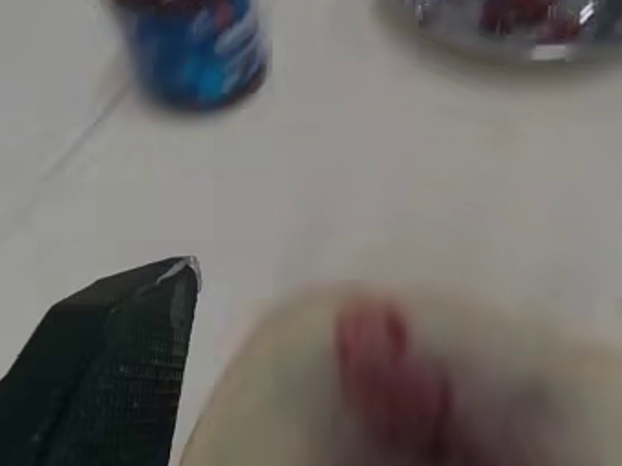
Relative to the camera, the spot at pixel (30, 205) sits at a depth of 29.3 cm.
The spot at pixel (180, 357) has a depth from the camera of 9.9 cm.
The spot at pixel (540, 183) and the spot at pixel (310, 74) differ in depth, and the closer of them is the spot at pixel (540, 183).
